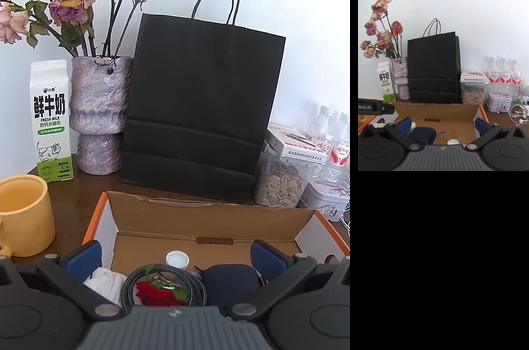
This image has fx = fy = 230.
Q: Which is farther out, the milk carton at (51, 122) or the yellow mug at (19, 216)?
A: The milk carton
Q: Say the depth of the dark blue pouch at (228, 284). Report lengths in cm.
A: 23.3 cm
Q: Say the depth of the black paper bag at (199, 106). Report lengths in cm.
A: 39.8 cm
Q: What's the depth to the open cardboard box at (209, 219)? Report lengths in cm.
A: 32.5 cm
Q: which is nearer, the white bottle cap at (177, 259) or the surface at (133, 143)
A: The white bottle cap at (177, 259)
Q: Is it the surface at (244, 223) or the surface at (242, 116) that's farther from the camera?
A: The surface at (242, 116)
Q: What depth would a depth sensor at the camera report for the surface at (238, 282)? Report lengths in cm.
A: 23.4 cm
